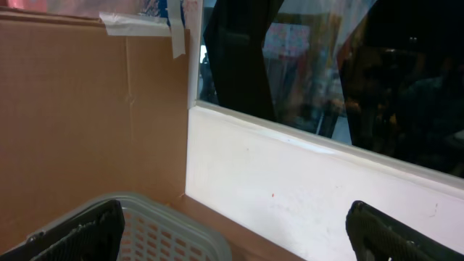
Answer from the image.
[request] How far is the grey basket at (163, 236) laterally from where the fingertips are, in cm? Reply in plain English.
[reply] Around 13.5cm left.
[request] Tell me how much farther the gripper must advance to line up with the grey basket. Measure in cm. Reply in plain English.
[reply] About 24.5cm.
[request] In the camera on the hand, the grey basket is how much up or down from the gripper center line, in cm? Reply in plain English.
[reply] Roughly 31.0cm down.
